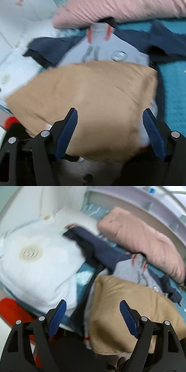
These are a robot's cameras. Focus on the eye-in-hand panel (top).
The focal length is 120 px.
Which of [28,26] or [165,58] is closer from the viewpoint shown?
[165,58]

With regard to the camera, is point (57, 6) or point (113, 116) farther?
point (57, 6)

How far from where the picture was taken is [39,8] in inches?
34.19

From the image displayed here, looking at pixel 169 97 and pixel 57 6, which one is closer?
pixel 169 97

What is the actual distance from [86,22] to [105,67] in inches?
16.66

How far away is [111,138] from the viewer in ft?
0.728

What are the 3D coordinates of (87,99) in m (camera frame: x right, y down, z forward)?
(-0.013, 0.014, 0.271)

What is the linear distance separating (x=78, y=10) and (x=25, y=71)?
444 mm

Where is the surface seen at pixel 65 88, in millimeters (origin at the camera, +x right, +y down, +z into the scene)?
(-74, -12, 321)

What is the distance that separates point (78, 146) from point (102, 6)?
60.6cm

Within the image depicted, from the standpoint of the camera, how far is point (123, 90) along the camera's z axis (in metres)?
0.261

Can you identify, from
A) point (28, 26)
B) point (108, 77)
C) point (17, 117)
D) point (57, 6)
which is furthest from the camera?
point (57, 6)

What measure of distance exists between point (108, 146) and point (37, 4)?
1.245 meters

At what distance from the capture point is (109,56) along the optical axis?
43.4 cm

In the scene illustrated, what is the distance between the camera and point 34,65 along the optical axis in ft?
2.022

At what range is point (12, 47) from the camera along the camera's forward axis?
2.438 feet

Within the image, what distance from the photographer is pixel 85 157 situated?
0.233 meters

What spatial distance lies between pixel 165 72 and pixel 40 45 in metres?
0.634

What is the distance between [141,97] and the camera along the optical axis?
258 millimetres

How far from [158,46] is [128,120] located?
0.256 m

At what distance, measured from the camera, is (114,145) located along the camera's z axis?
0.720 ft

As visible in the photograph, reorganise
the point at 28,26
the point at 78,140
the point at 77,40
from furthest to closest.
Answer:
the point at 28,26 > the point at 77,40 > the point at 78,140

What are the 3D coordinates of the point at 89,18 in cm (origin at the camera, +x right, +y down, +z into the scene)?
(-3.0, -39.3, 56.6)
